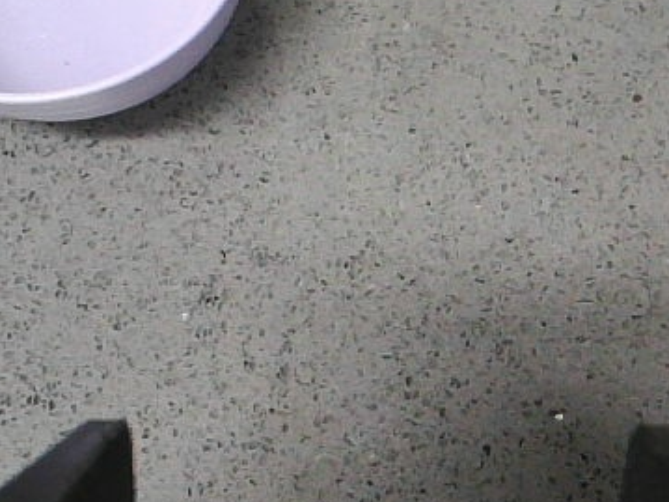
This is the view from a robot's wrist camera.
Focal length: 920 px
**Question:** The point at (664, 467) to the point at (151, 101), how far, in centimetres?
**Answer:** 26.5 centimetres.

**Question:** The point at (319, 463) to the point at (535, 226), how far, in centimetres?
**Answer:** 11.0 centimetres.

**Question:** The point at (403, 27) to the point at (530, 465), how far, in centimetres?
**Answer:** 16.5 centimetres.

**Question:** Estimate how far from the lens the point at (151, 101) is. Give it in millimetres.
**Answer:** 335 millimetres.

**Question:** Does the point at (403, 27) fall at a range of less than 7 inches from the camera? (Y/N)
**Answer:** N.

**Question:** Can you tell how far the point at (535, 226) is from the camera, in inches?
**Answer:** 12.6 inches.

